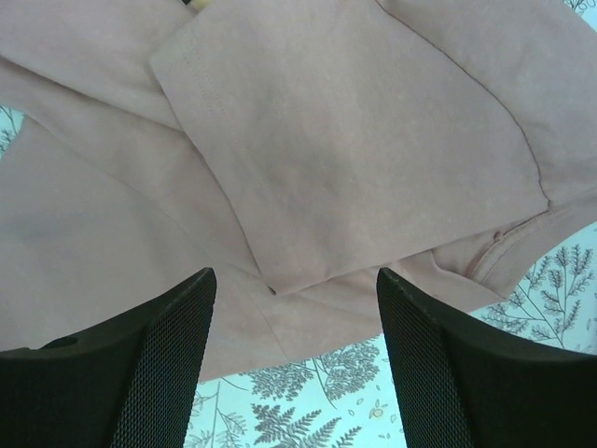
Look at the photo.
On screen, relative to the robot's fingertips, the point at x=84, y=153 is higher.
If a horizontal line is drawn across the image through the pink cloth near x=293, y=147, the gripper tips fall below it.
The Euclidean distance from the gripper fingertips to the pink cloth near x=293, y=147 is 10.3 centimetres.
